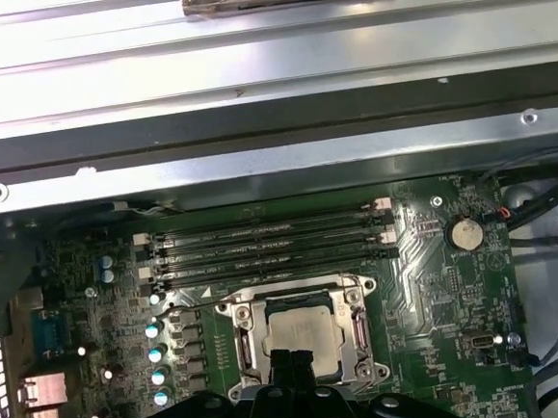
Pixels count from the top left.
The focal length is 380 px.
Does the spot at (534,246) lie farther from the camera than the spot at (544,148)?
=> Yes
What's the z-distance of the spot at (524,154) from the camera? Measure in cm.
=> Approximately 21.4 cm
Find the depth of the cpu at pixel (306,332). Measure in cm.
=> Approximately 23.3 cm
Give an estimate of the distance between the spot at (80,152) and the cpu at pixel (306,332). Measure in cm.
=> Approximately 17.8 cm
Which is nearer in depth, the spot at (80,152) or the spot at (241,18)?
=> The spot at (80,152)
